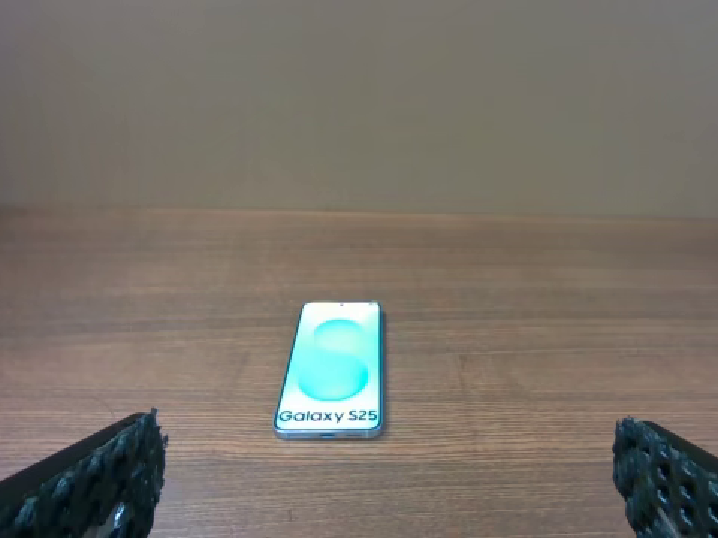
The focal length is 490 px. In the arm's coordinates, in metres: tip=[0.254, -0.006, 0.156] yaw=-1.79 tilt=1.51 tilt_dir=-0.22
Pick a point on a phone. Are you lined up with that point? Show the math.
Phone: pixel (331, 372)
Going straight down, the gripper lands: below the picture
Offset right in the picture ≈ -0.040 m
Offset up in the picture ≈ 0.200 m
Picture right, in the arm's axes = (cos(yaw), sin(yaw)) = (cos(-1.79), sin(-1.79)) = (-0.217, -0.976)
Picture up, in the arm's axes = (-sin(yaw), cos(yaw)) = (0.976, -0.217)
Move = offset right × picture right + offset up × picture up = -0.040 × (-0.217, -0.976) + 0.200 × (0.976, -0.217) = (0.204, -0.004) m
Target = tip + move = (0.254, -0.006) + (0.204, -0.004) = (0.458, -0.010) m
Distance to move = √(0.204² + (-0.004)²) = 0.204 m
Lined up (within 0.02 m)? 0.204 ≥ 0.02, so no
